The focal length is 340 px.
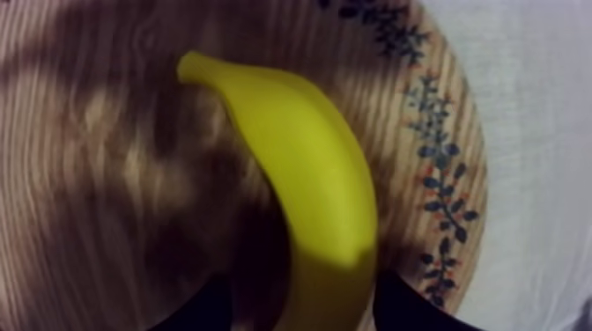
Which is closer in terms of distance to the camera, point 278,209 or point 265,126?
point 265,126

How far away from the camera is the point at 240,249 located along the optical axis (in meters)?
0.146

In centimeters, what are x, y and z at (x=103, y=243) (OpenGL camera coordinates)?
(-9.0, -3.5, -13.9)

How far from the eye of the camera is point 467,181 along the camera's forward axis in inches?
5.65

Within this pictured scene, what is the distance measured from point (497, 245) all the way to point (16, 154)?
0.258 meters

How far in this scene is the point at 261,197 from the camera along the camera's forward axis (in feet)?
0.466

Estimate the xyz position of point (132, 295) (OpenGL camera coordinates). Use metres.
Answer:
(-0.081, -0.063, -0.147)

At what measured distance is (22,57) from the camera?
0.369 ft

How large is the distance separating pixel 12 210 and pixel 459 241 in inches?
8.87

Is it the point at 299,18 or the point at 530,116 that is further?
the point at 530,116

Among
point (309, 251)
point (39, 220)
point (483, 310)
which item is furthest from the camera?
point (483, 310)

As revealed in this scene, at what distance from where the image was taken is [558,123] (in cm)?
15.7

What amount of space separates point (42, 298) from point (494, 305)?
0.272 meters

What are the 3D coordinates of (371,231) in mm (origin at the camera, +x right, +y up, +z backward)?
(23, -20, -102)

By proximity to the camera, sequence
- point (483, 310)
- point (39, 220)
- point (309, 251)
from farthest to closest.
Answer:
point (483, 310)
point (39, 220)
point (309, 251)

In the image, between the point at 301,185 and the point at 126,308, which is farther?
the point at 126,308

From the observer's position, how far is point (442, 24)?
0.138 meters

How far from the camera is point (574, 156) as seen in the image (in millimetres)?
164

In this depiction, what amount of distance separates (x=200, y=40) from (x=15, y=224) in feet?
0.437

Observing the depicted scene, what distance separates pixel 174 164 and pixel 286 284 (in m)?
0.074

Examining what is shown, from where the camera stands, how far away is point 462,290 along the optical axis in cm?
15.7

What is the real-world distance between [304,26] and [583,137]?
0.192 metres

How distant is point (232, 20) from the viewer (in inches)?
4.84
